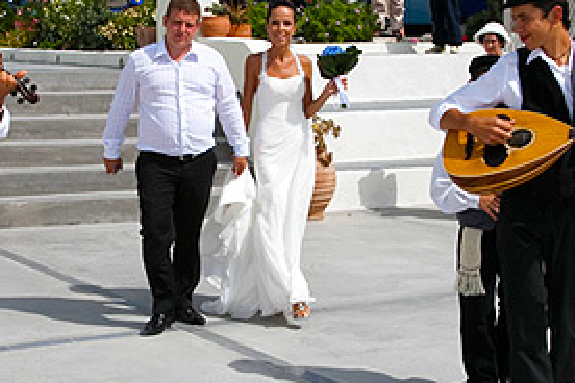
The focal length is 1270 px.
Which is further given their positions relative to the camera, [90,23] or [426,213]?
[90,23]

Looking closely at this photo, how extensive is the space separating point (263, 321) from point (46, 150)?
490 cm

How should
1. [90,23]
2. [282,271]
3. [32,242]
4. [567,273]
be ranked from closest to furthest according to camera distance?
[567,273]
[282,271]
[32,242]
[90,23]

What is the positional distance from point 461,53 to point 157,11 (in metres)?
3.79

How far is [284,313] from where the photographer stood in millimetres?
7393

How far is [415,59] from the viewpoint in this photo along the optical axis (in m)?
13.3

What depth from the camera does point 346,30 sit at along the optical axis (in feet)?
45.1

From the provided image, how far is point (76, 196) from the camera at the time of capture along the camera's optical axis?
37.2 ft

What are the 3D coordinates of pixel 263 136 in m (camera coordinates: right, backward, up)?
(-0.14, -7.46, 0.32)

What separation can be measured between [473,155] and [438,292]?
378 centimetres

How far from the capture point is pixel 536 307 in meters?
4.84

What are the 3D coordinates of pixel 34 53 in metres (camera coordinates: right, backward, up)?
(-3.44, -17.15, 1.89)

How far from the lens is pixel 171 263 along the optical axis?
7.33 meters

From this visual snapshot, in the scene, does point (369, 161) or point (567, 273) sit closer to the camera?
point (567, 273)

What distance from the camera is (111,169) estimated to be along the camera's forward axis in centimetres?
731

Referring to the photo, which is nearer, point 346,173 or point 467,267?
point 467,267

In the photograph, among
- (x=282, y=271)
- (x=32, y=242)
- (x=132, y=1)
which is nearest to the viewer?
(x=282, y=271)

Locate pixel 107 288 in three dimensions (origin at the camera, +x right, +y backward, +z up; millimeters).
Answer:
(-1206, -8477, -649)

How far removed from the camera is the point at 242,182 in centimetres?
743

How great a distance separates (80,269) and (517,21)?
201 inches

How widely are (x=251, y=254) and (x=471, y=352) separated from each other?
6.63 ft

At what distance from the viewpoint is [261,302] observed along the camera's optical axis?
24.4 ft

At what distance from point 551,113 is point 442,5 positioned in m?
9.22
